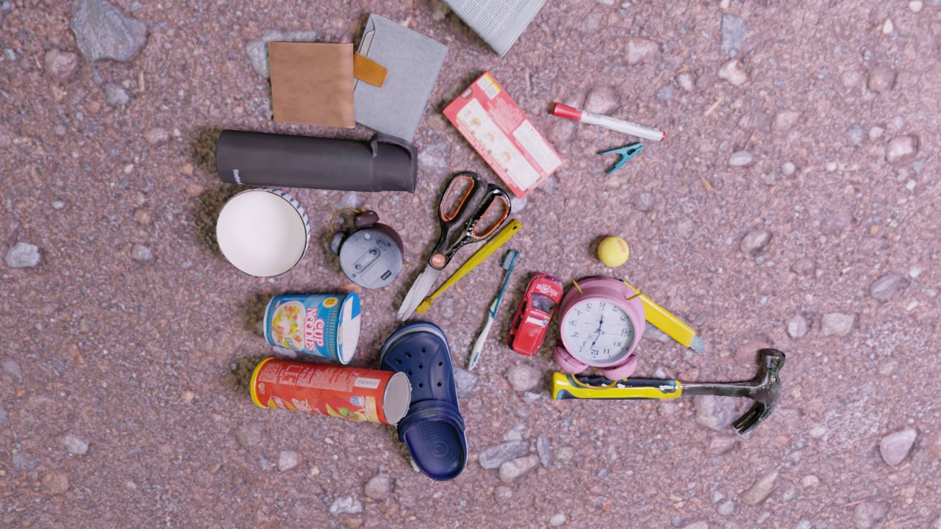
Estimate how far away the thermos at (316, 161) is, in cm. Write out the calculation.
Edges: (216, 159), (417, 163)
True size across the line of sight ≈ 25.2 cm
Size in the image = √((417 - 216)² + (163 - 159)²) = 201 px
Focal length ≈ 670 px
Depth = focal length · true size / size in the image = 670 · 25.2 / 201 = 84.0 cm
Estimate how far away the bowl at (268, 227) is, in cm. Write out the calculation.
Edges: (215, 232), (310, 232)
True size across the line of sight ≈ 12.4 cm
Size in the image = 310 - 215 = 95 px
Depth = focal length · true size / size in the image = 670 · 12.4 / 95 = 87.5 cm
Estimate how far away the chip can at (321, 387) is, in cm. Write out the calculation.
Edges: (249, 382), (410, 399)
True size across the line of sight ≈ 21.8 cm
Size in the image = √((410 - 249)² + (399 - 382)²) = 162 px
Depth = focal length · true size / size in the image = 670 · 21.8 / 162 = 90.2 cm
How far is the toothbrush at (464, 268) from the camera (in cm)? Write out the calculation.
Edges: (416, 313), (519, 222)
True size across the line of sight ≈ 18.7 cm
Size in the image = √((519 - 416)² + (313 - 222)²) = 137 px
Depth = focal length · true size / size in the image = 670 · 18.7 / 137 = 91.5 cm
